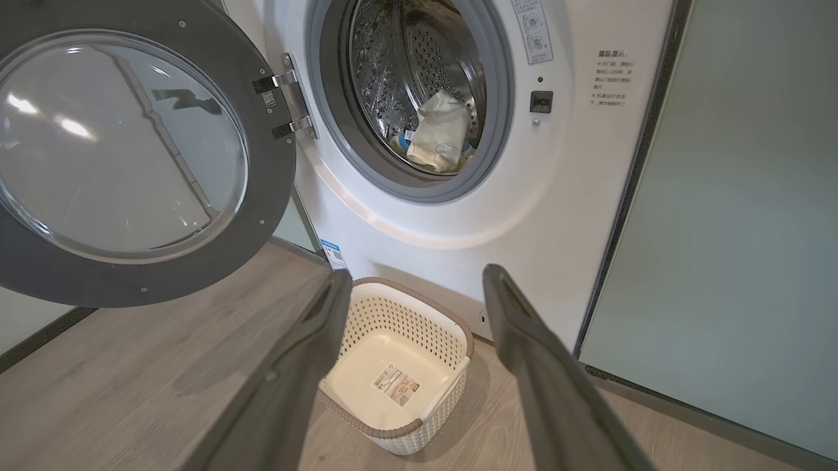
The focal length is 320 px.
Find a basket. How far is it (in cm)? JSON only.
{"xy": [394, 383], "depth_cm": 59.2}
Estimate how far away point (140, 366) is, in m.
0.747
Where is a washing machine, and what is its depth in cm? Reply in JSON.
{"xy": [181, 110], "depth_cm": 42.4}
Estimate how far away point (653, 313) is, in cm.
37.7
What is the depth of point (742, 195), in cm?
26.3
